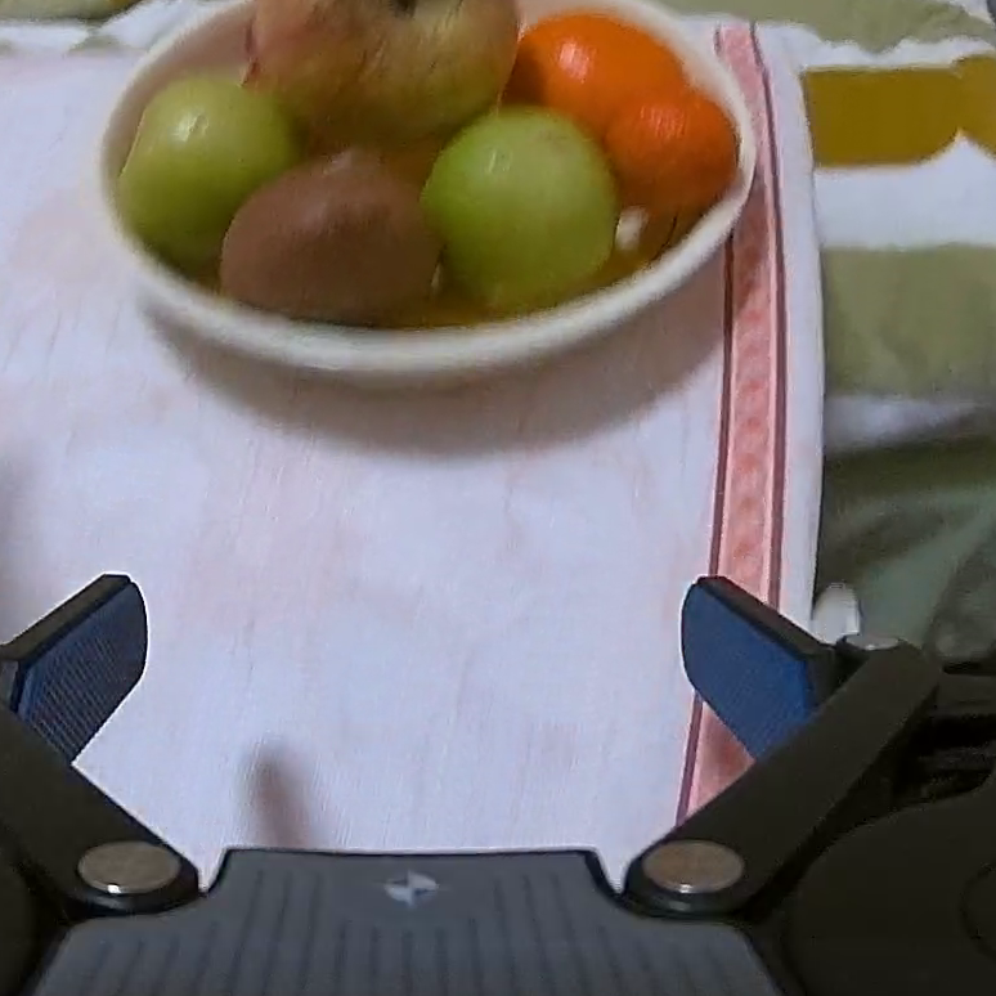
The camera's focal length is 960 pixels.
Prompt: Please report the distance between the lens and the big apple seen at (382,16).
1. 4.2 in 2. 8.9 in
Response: 2

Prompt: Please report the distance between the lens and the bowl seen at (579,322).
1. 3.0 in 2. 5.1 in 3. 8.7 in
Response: 3

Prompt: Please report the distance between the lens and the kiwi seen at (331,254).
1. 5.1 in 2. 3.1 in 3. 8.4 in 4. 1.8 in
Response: 3

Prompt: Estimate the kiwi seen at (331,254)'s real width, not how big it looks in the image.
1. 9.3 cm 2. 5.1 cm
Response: 2

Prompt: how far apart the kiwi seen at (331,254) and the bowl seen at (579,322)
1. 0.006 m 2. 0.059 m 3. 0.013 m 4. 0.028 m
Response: 2

